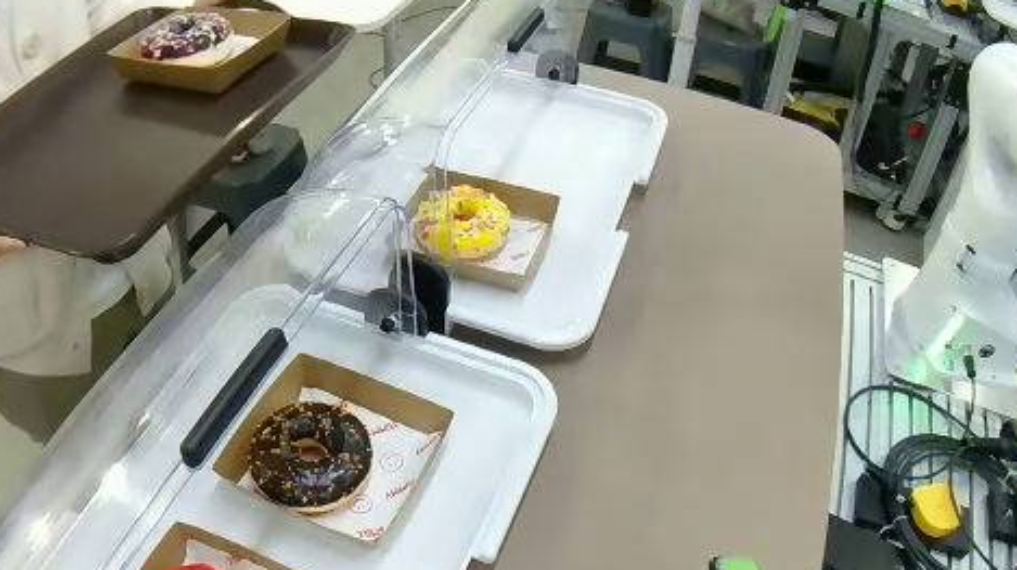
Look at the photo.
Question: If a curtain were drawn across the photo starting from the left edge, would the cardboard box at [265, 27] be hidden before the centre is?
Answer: Yes

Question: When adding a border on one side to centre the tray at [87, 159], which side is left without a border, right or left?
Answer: Right

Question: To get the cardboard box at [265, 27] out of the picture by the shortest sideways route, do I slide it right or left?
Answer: Left

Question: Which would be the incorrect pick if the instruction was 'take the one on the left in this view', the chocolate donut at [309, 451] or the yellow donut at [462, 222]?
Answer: The yellow donut

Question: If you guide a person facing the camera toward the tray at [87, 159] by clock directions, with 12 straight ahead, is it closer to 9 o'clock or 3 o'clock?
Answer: 3 o'clock

